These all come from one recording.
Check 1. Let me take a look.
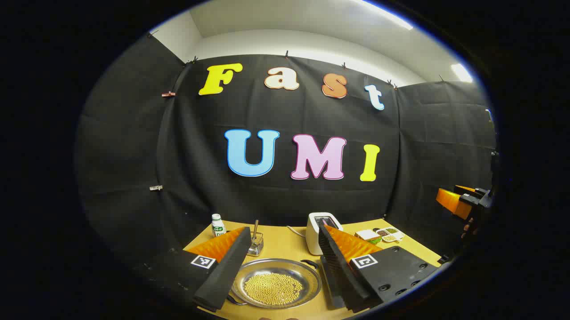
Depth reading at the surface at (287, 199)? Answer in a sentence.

The distance from the camera to the surface at (287, 199) is 89.8 cm.

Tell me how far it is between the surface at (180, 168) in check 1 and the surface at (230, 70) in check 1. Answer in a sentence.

The actual distance between the surface at (180, 168) in check 1 and the surface at (230, 70) in check 1 is close to 91.5 cm.

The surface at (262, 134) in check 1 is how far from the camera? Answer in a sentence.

The camera is separated from the surface at (262, 134) in check 1 by 87.3 cm.

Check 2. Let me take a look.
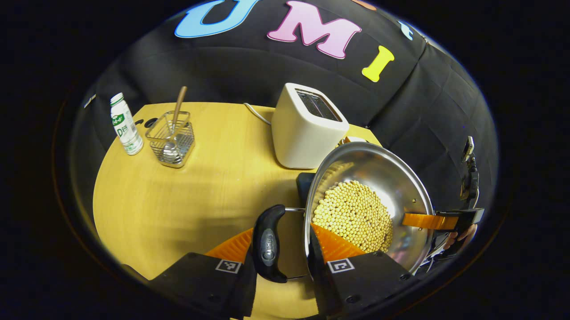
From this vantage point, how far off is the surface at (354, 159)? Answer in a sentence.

From the viewpoint of this photo, the surface at (354, 159) is 20.6 cm away.

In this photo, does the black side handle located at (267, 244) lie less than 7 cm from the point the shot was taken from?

nope

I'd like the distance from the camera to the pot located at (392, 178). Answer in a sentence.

The scene depth at the pot located at (392, 178) is 21.6 cm.

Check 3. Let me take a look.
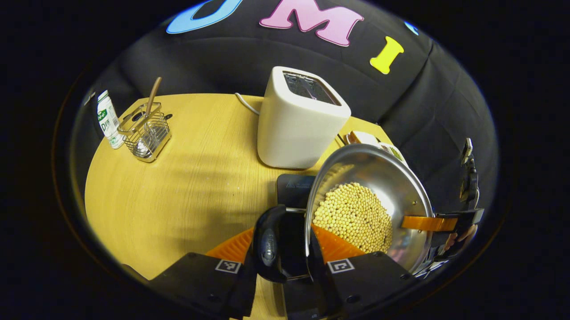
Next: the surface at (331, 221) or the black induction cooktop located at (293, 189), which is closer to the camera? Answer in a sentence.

Of the two, the surface at (331, 221) and the black induction cooktop located at (293, 189), the one nearest the camera is the surface at (331, 221).

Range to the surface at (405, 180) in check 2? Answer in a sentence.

The depth of the surface at (405, 180) in check 2 is 20.0 cm.

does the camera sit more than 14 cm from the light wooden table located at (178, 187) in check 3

yep

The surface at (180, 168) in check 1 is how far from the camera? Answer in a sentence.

The z-distance from the camera to the surface at (180, 168) in check 1 is 80.0 cm.

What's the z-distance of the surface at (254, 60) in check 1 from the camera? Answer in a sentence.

The depth of the surface at (254, 60) in check 1 is 85.4 cm.

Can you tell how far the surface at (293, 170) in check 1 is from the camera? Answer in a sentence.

The surface at (293, 170) in check 1 sits 89.6 cm from the camera.

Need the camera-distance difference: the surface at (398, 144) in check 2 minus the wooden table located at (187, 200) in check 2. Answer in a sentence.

The depth gap between the wooden table located at (187, 200) in check 2 and the farther surface at (398, 144) in check 2 is 60.3 cm.

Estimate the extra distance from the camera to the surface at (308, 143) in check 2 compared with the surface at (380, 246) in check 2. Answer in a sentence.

How much farther the surface at (308, 143) in check 2 is than the surface at (380, 246) in check 2 from the camera: 12.4 cm.

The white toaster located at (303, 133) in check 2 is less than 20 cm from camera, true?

nope

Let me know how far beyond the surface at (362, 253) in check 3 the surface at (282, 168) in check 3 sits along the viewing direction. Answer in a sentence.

With the surface at (362, 253) in check 3 set to zero depth, the surface at (282, 168) in check 3 sits at 22.3 cm.

